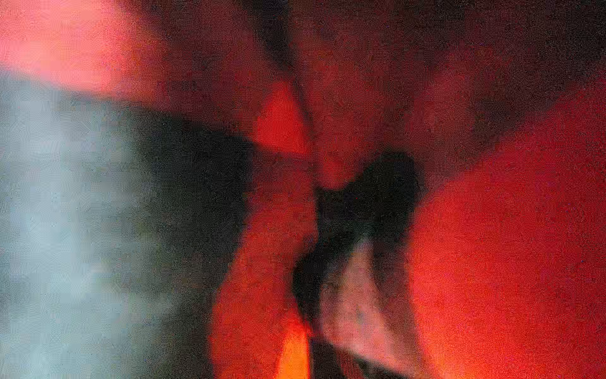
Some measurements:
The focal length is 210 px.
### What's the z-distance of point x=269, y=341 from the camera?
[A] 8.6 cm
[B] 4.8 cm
B

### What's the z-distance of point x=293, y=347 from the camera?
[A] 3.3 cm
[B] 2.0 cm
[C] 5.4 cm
C

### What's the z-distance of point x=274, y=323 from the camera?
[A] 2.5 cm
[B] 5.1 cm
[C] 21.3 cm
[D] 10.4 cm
B

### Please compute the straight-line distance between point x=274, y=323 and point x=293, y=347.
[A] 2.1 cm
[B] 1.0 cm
B

